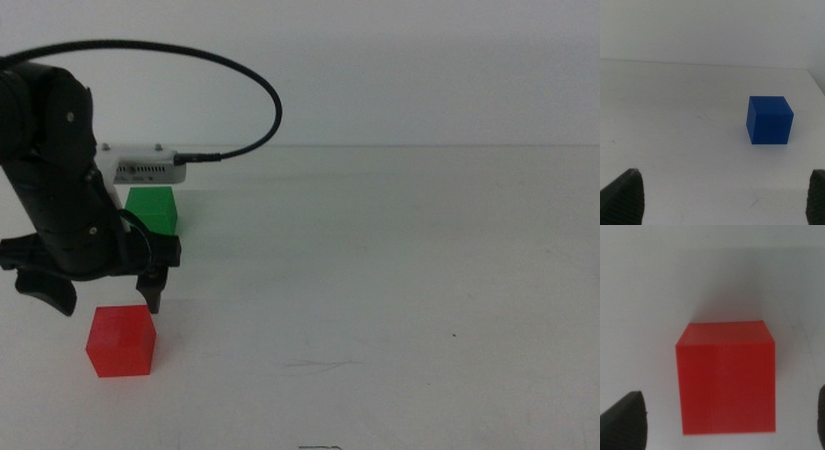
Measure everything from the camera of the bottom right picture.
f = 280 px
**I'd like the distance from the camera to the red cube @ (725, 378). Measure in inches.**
5.7 in.

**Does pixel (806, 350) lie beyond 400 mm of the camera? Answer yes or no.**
No.

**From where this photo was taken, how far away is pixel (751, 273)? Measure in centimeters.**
17.6 cm.

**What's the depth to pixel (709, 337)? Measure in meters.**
0.153 m.

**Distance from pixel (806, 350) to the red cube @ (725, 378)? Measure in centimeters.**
7.0 cm.

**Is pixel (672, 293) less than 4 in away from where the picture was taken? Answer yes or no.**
No.

